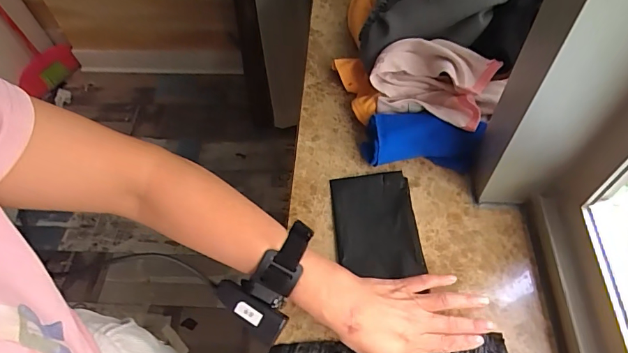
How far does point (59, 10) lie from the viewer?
1.662m

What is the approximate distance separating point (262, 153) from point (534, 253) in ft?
4.282

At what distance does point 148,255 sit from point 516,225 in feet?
3.958

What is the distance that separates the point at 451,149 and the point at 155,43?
4.983 feet

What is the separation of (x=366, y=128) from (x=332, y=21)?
0.233 m

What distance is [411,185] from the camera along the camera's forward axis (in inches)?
20.38

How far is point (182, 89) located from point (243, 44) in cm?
38.7

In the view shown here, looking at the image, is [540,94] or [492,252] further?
[492,252]

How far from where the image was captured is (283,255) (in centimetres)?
35.8

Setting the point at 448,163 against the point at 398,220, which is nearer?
the point at 398,220

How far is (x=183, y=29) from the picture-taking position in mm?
1633

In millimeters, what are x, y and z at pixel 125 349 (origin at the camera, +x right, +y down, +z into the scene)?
(-182, 167, 409)

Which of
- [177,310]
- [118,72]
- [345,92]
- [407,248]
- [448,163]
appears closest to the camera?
[407,248]

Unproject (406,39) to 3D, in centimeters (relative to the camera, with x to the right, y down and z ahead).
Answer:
(11.5, -17.0, 52.8)

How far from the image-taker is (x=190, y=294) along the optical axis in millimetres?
1314

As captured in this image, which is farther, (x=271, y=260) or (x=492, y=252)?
(x=492, y=252)

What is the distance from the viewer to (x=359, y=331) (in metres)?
0.367

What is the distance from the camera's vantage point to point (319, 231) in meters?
0.485

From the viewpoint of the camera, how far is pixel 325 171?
0.529 m

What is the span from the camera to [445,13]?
0.538 metres

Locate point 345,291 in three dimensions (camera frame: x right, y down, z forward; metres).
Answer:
(0.027, 0.100, 0.367)

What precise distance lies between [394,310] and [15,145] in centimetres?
31.7

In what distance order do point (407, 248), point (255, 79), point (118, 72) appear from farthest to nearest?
point (118, 72) → point (255, 79) → point (407, 248)
